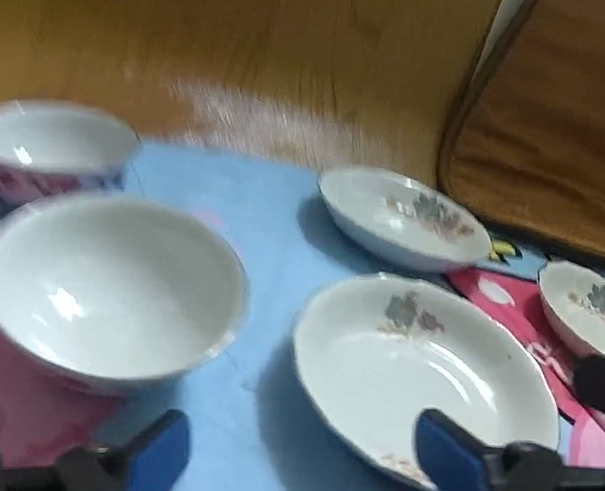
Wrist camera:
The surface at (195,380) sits 18.6cm from the camera.
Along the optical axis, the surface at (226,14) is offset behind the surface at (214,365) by 17.9cm.
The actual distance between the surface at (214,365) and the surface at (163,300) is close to 3.2cm.
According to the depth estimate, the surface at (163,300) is 19.4cm from the camera.
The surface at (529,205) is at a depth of 44.8cm.
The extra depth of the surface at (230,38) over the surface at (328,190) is 7.0cm.
